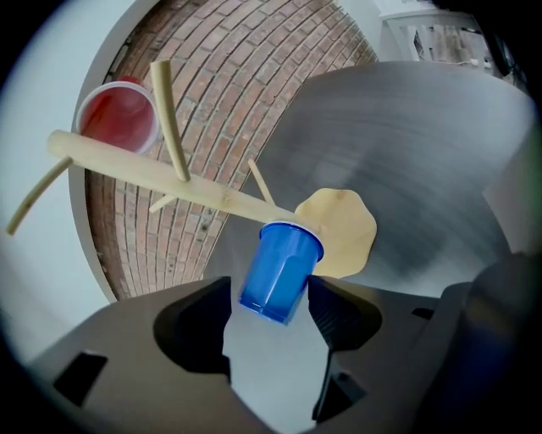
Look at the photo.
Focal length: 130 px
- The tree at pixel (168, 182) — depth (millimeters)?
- ~73mm
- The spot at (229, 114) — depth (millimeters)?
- ~389mm
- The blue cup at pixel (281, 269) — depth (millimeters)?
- ~88mm
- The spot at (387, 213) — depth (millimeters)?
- ~144mm
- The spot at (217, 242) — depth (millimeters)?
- ~672mm
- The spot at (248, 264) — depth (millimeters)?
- ~377mm
